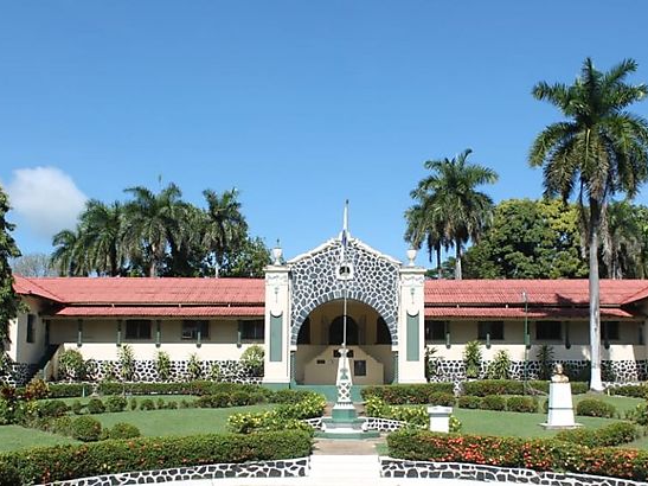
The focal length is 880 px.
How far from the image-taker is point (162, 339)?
130 feet

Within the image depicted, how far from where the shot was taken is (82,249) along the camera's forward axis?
193ft

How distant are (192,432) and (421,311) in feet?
52.7

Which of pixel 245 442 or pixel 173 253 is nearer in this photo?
pixel 245 442

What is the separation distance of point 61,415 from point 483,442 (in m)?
12.8

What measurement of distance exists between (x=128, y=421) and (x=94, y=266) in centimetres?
3441

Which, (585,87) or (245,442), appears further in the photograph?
(585,87)

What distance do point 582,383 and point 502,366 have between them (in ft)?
16.6

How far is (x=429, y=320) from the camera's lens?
129 ft

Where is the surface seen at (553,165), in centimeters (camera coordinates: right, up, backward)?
(933, 315, -3579)

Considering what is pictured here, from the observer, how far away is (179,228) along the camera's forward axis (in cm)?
5694

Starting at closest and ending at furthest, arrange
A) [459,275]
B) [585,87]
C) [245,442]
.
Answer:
[245,442] → [585,87] → [459,275]

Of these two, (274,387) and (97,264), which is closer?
(274,387)

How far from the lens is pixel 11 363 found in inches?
1222

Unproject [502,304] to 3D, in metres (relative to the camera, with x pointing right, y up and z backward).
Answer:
(8.06, -2.75, -39.71)

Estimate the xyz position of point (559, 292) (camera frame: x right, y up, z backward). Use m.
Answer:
(11.18, -2.33, -41.77)

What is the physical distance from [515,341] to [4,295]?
71.2ft

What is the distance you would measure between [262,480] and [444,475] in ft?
12.5

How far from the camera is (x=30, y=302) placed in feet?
124

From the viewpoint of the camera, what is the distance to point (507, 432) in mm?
23128

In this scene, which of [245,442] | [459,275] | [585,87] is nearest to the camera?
[245,442]

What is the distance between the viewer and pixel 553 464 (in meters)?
17.5

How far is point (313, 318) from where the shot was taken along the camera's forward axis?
41.9m
